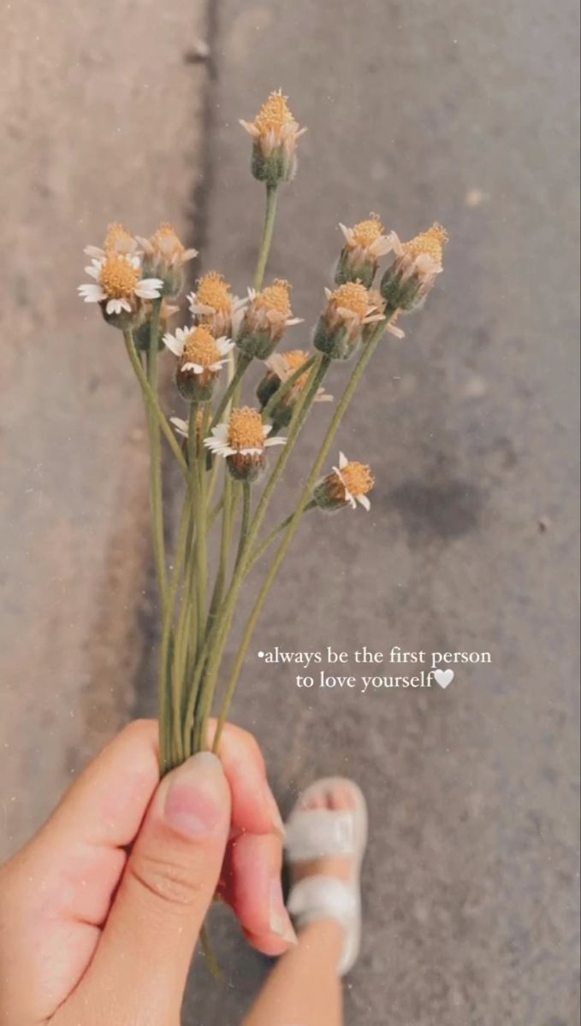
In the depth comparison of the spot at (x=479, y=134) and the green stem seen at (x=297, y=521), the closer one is the green stem seen at (x=297, y=521).
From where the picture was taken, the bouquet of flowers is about twenty-nine centimetres away.
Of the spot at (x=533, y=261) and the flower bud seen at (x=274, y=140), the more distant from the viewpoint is the spot at (x=533, y=261).
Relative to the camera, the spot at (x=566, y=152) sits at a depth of forty-four centimetres.
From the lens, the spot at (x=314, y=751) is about forty centimetres away.
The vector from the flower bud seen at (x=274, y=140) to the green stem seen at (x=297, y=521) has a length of nine centimetres.
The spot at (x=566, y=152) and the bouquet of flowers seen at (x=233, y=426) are twenty-one centimetres apart.
